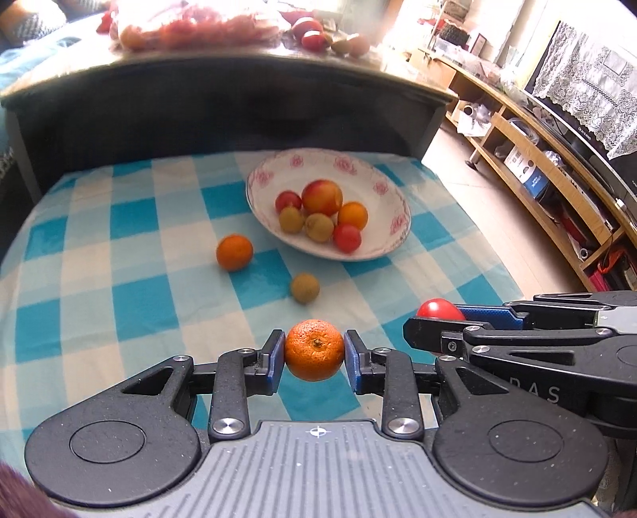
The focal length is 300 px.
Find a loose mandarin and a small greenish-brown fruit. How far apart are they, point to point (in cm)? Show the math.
Loose mandarin: at (234, 252), depth ≈ 25.0 cm
Small greenish-brown fruit: at (305, 288), depth ≈ 25.2 cm
Offset across the image ≈ 6.9 cm
Depth offset = 25.2 - 25.0 = 0.2 cm
Total distance = √(offset across the image² + depth offset²) = √(6.9² + 0.2²) = 6.9 cm
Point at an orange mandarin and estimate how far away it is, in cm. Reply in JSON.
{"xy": [315, 350], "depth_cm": 13.6}
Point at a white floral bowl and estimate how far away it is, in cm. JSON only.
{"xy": [279, 177], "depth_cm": 34.1}
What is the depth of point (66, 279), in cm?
20.5
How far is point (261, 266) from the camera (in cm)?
27.9
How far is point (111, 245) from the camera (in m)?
0.243
